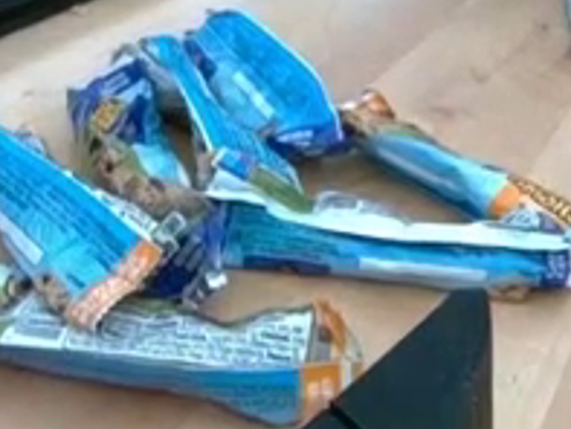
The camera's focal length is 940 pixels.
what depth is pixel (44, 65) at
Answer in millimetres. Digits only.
454
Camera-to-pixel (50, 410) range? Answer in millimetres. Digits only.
284
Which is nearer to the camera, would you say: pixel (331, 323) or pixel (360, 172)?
pixel (331, 323)
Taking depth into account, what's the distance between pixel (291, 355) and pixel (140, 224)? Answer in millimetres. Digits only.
67
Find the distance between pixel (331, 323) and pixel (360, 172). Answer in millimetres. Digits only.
124
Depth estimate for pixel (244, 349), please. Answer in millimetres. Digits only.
276
